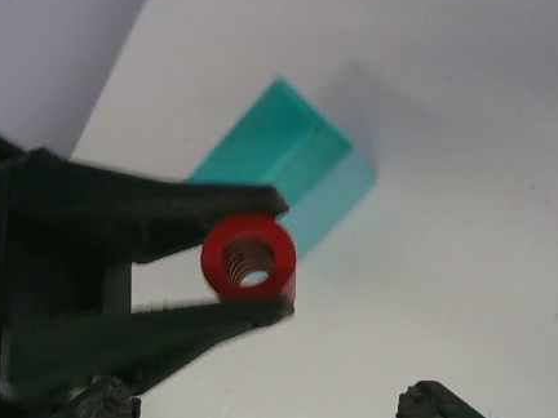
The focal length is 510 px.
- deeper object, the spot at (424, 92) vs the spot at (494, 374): the spot at (424, 92)
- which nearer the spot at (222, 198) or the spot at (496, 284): the spot at (222, 198)
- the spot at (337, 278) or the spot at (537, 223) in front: the spot at (537, 223)
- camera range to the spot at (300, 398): 40.0 cm
